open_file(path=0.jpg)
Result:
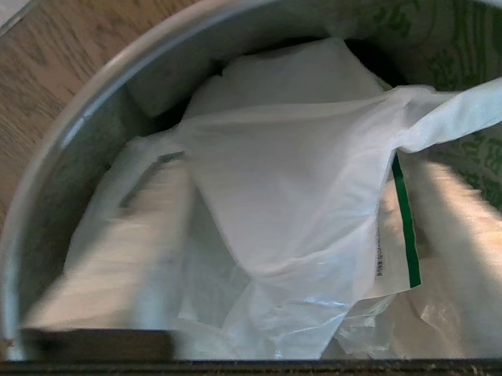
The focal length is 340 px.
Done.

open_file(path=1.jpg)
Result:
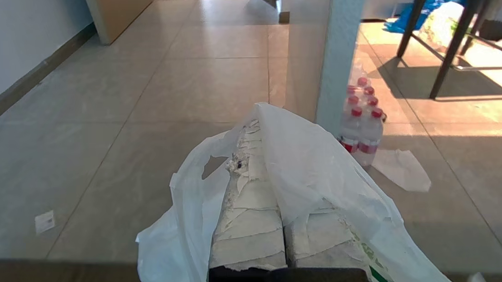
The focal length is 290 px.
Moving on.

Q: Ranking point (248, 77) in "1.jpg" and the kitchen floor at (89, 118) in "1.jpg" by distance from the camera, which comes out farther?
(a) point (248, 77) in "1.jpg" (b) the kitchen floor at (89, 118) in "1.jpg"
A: (a)
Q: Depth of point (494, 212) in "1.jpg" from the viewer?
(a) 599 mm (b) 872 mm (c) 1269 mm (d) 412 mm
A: (b)
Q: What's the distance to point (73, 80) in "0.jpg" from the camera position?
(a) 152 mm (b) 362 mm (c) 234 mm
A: (b)
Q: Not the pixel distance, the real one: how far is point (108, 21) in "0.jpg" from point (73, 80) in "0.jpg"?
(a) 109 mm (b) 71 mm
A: (b)
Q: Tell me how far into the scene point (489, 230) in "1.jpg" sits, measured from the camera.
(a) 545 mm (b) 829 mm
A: (b)
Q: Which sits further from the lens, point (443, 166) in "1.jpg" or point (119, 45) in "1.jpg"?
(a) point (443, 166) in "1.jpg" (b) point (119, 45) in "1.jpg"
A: (b)
